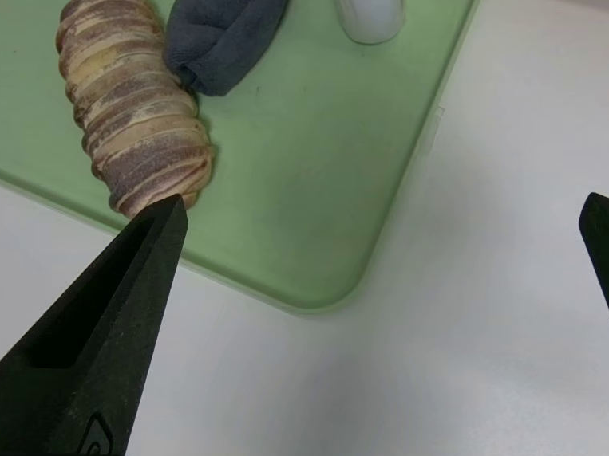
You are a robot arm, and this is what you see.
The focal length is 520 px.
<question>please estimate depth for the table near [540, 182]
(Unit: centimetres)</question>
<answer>27.8 centimetres</answer>
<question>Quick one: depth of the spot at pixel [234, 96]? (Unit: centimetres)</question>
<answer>32.8 centimetres</answer>
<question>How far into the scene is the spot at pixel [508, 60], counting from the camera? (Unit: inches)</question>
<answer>11.6 inches</answer>
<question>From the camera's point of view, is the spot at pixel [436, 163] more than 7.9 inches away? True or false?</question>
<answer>true</answer>
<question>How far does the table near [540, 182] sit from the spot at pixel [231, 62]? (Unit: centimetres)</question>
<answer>18.4 centimetres</answer>
